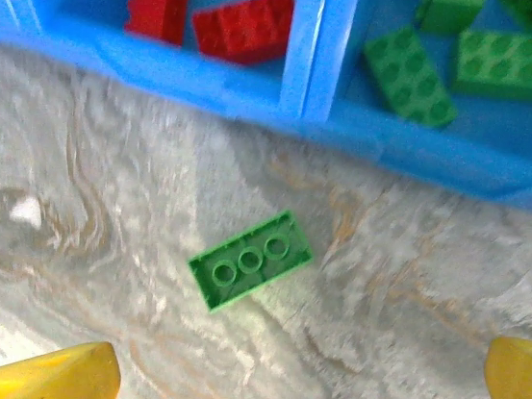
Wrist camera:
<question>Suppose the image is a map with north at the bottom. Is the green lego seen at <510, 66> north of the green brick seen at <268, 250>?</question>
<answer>no</answer>
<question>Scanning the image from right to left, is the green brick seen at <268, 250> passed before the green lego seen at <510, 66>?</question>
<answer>no</answer>
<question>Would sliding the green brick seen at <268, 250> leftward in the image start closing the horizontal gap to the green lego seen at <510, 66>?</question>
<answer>no</answer>
